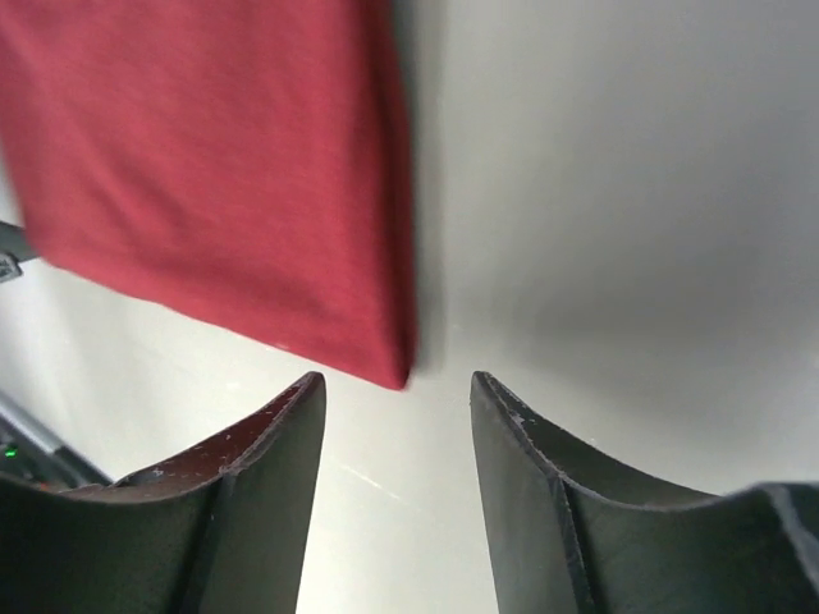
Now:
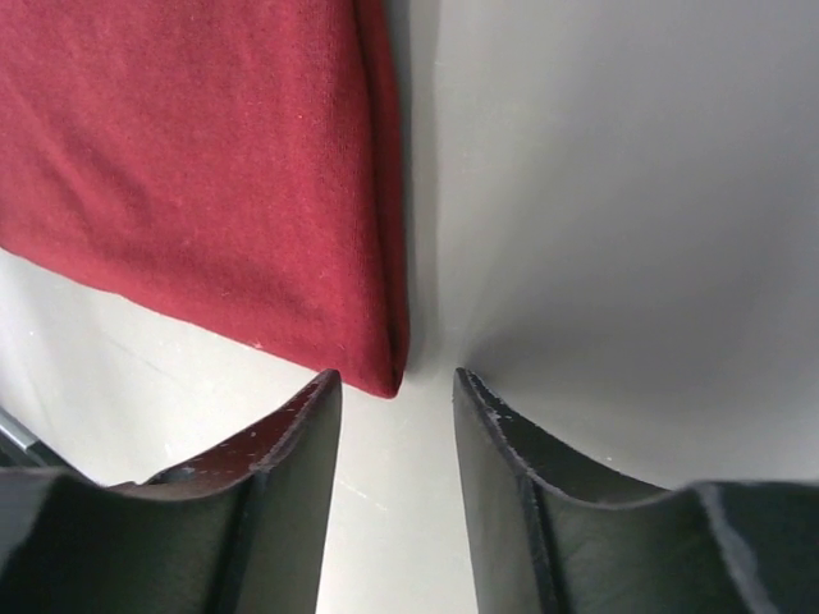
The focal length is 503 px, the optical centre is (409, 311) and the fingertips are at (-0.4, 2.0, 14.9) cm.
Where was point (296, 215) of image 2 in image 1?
[319, 231]
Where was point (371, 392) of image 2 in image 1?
[383, 385]
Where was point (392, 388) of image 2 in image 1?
[404, 380]
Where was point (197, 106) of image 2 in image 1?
[235, 138]
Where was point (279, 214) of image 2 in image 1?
[305, 230]
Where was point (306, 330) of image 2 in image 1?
[326, 331]
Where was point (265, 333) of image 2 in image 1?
[289, 334]
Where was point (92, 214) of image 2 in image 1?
[135, 230]
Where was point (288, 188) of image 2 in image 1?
[313, 208]
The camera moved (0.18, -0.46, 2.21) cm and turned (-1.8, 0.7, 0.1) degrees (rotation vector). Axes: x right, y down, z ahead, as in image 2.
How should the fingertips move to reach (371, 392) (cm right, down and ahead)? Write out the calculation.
Same point in image 1: (383, 385)
Lens distortion: small
With the camera's turn undone = (383, 385) rotated by (1.8, -0.7, -0.1) degrees = (377, 369)
Parallax in y = 369 - 392 = -23 px
Pixels from centre = 369 - 311 = 58 px
Depth = (focal length * move down - pixels from centre * move ahead) / parallax = (503 * (-0.46) - 58 * 2.21) / (-23) = (-231.38 - 128.18) / (-23) = -359.56 / (-23) = 15.6 cm
Right of the camera = (x - centre x) * depth / focal length = (371 - 409) * 15.6 / 503 = -1.2 cm
Down from the camera = (y - centre y) * depth / focal length = (392 - 311) * 15.6 / 503 = 2.5 cm
Offset = (right, down, depth) - fingertips = (-1.2, 2.5, 15.6) - (-0.4, 2.0, 14.9) = (-0.8, 0.5, 0.7) cm
Between the fingers? yes
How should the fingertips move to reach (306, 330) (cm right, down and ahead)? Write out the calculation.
Same point in image 1: (326, 331)
Lens distortion: small
With the camera's turn undone = (326, 331) rotated by (1.8, -0.7, -0.1) degrees = (320, 315)
Parallax in y = 315 - 330 = -15 px
Pixels from centre = 315 - 311 = 4 px
Depth = (focal length * move down - pixels from centre * move ahead) / parallax = (503 * (-0.46) - 4 * 2.21) / (-15) = (-231.38 - 8.84) / (-15) = -240.22 / (-15) = 16.0 cm
Right of the camera = (x - centre x) * depth / focal length = (306 - 409) * 16.0 / 503 = -3.3 cm
Down from the camera = (y - centre y) * depth / focal length = (330 - 311) * 16.0 / 503 = 0.6 cm
Offset = (right, down, depth) - fingertips = (-3.3, 0.6, 16.0) - (-0.4, 2.0, 14.9) = (-2.9, -1.4, 1.1) cm
Between the fingers? no
